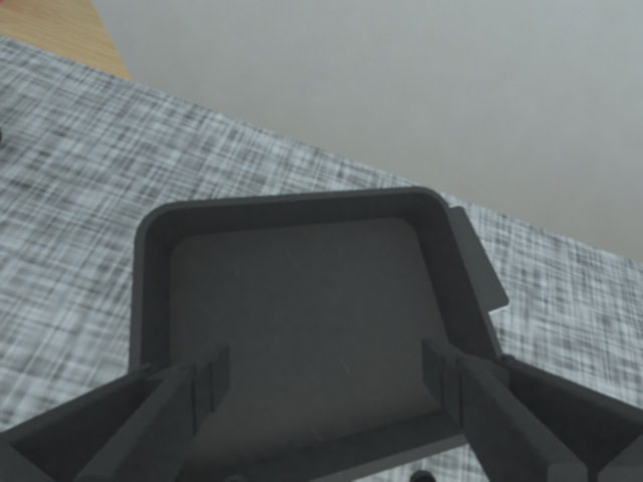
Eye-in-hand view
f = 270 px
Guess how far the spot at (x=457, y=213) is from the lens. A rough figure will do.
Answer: Along the camera's viewing axis, the spot at (x=457, y=213) is 0.36m out.
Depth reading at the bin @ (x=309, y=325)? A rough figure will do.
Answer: The camera sees the bin @ (x=309, y=325) at a depth of 0.28m.
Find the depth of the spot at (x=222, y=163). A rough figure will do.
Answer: The distance between the camera and the spot at (x=222, y=163) comes out to 0.33m.
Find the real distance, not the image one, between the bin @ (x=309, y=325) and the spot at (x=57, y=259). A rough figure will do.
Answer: Going straight from the bin @ (x=309, y=325) to the spot at (x=57, y=259) covers 0.25m.
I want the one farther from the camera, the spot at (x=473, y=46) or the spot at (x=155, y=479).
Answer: Looking at the spot at (x=473, y=46) and the spot at (x=155, y=479), the one further back is the spot at (x=473, y=46).
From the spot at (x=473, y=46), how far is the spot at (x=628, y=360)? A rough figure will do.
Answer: Measured in 3D, the distance from the spot at (x=473, y=46) to the spot at (x=628, y=360) is 0.51m.
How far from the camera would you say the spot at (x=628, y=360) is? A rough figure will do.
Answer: The spot at (x=628, y=360) has a depth from the camera of 0.34m.
